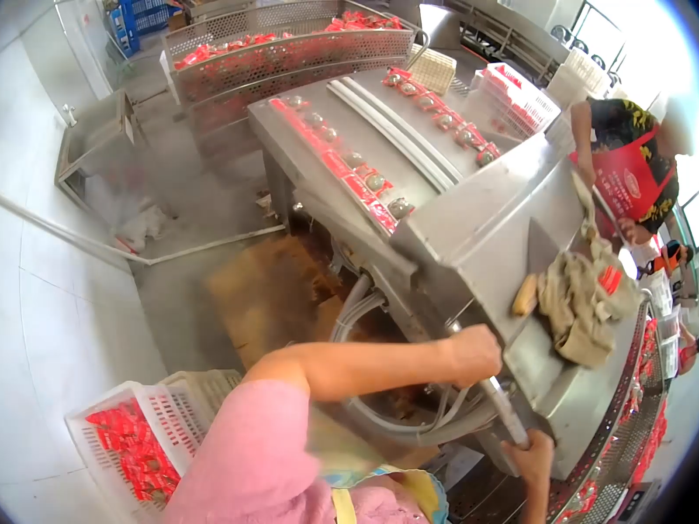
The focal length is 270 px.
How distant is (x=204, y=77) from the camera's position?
0.658 metres

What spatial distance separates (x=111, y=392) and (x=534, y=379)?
2.902 feet

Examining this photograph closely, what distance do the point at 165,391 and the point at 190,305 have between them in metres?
0.603

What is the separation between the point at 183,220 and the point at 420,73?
8.052 ft

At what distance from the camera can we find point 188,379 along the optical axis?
0.640m

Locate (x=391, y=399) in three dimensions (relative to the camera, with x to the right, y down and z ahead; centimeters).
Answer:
(21.7, 68.0, 120.0)

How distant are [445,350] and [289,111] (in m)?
0.744

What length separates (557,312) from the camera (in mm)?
360

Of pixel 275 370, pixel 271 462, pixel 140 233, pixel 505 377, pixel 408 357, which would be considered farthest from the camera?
pixel 140 233

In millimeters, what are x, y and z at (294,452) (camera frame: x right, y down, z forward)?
(-42, 156, 177)

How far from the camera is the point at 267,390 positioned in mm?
213

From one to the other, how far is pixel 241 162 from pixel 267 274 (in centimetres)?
65.0

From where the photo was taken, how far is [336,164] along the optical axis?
636mm

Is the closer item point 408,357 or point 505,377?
point 408,357

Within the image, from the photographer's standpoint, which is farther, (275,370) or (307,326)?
(307,326)

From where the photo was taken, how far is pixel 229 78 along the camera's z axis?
28.12 inches

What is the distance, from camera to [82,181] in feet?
2.521

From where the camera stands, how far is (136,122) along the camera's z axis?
1.030 meters

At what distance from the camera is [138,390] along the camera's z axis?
39.8cm

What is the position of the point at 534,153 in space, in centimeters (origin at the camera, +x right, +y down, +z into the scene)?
(53.2, -29.9, 58.4)

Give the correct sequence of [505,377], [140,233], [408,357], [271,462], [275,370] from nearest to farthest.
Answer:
[271,462]
[275,370]
[408,357]
[505,377]
[140,233]

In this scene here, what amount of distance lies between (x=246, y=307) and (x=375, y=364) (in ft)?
3.477

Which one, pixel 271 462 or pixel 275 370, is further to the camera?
pixel 275 370
